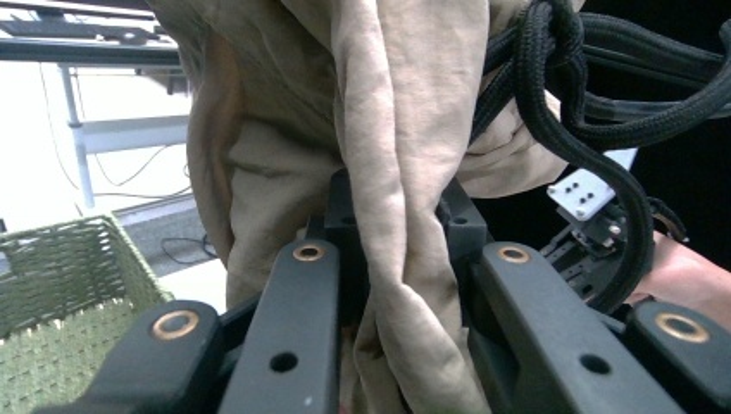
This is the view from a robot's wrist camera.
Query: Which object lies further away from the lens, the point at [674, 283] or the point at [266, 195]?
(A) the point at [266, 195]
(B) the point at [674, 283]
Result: B
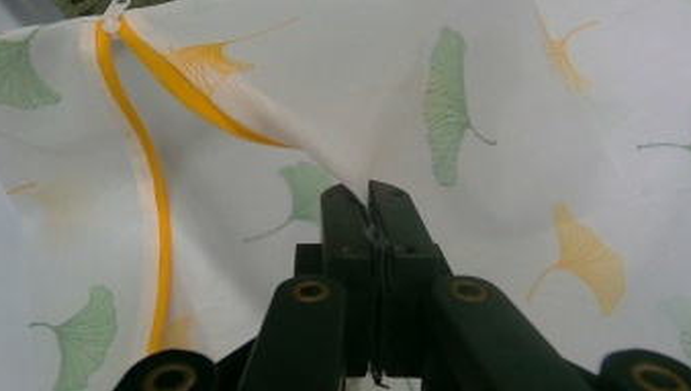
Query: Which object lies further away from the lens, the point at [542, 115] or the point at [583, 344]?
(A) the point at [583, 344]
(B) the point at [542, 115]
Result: B
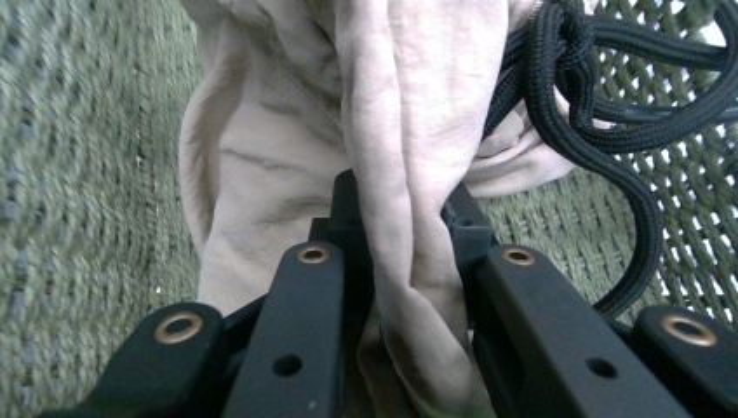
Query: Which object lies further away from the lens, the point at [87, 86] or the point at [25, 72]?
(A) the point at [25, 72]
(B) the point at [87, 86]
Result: B
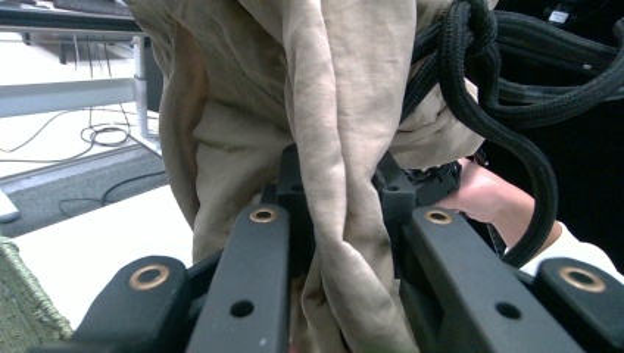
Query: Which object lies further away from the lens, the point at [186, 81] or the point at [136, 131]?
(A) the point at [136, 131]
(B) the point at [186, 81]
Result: A
